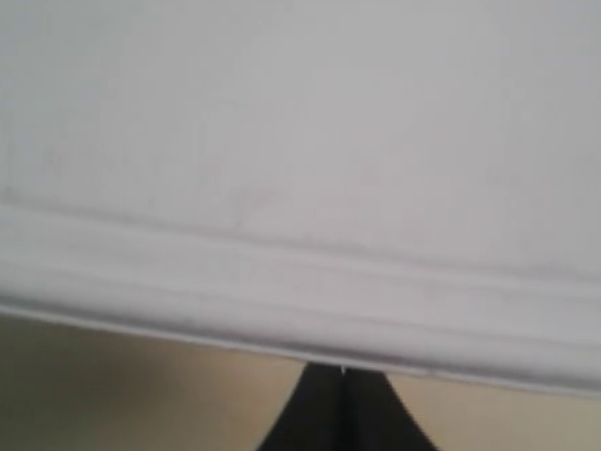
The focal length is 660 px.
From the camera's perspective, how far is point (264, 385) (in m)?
0.173

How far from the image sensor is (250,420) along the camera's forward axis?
0.560 ft

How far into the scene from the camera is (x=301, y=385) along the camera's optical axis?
0.344 feet

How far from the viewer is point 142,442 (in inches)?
6.79

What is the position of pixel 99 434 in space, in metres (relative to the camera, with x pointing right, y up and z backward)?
(-0.051, -0.053, -0.174)

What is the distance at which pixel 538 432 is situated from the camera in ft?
0.537

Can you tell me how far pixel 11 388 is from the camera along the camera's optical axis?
17.9 centimetres

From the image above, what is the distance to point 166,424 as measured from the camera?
173 millimetres

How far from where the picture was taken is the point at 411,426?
90mm

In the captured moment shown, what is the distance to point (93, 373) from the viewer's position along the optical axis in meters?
0.178
